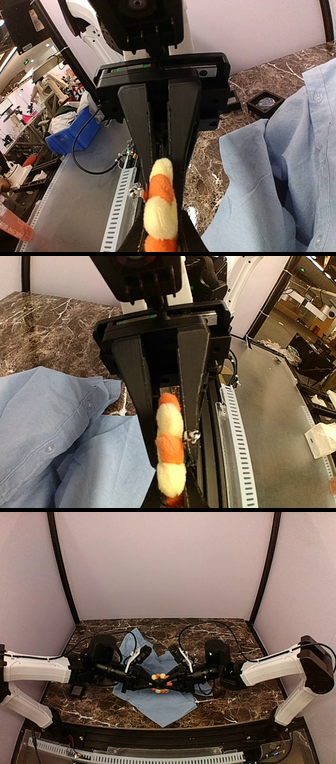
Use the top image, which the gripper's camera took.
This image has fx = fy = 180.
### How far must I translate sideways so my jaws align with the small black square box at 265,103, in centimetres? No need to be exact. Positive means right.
24

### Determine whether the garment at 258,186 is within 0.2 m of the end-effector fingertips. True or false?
True.

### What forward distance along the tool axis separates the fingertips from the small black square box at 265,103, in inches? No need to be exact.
12

